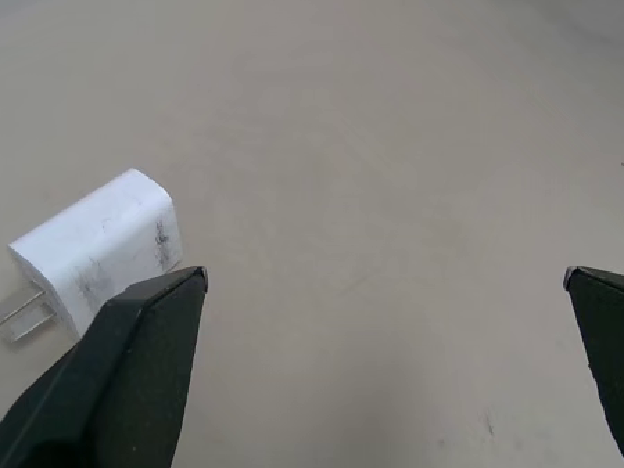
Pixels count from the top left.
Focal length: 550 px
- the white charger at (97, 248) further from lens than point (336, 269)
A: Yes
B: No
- B: No
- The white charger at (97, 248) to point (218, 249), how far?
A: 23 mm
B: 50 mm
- B: 50 mm
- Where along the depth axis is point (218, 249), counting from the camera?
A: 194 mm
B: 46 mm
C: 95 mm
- A: 194 mm
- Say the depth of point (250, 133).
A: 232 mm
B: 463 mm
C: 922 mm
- A: 232 mm
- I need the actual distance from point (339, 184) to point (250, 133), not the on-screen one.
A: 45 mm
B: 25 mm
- A: 45 mm
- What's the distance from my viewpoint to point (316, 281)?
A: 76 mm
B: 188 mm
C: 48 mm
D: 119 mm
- B: 188 mm
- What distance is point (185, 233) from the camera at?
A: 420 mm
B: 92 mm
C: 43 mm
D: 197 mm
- D: 197 mm
